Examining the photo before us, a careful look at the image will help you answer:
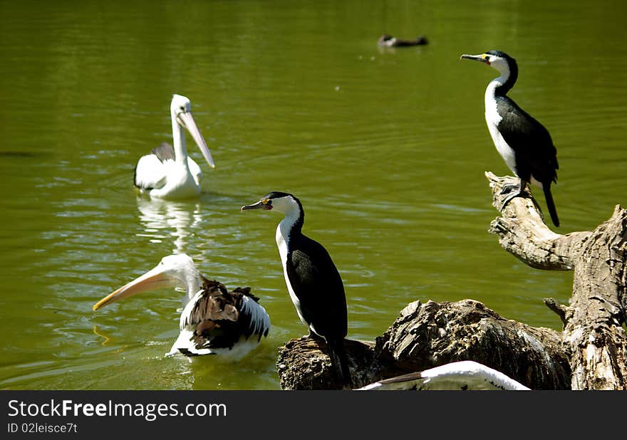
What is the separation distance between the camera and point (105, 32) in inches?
1603

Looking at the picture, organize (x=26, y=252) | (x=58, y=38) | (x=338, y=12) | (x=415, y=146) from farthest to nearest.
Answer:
(x=338, y=12)
(x=58, y=38)
(x=415, y=146)
(x=26, y=252)

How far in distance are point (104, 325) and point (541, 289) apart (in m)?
3.23

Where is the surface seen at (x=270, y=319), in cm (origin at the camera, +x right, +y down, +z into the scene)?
(-28, 65, 1217)

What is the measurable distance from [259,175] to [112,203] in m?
2.12

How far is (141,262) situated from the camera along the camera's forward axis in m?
14.4

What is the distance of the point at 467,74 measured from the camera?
31.3m

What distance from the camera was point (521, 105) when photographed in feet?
82.8

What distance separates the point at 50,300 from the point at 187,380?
261 cm

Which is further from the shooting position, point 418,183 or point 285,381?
point 418,183

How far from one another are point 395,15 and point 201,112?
83.0 ft

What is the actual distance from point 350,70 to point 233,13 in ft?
51.7

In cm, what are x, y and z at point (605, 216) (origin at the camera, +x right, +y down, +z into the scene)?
(258, -3, 1636)

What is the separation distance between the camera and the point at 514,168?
448 inches

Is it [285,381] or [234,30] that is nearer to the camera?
[285,381]

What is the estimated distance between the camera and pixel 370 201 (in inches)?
691

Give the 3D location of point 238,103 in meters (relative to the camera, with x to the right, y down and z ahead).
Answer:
(-1.07, -1.66, 26.37)

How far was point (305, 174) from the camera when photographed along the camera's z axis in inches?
761

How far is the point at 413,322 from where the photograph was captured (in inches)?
298

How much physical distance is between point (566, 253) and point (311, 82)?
2085cm

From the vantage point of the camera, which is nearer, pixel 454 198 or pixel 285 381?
pixel 285 381

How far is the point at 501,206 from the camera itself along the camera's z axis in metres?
10.7
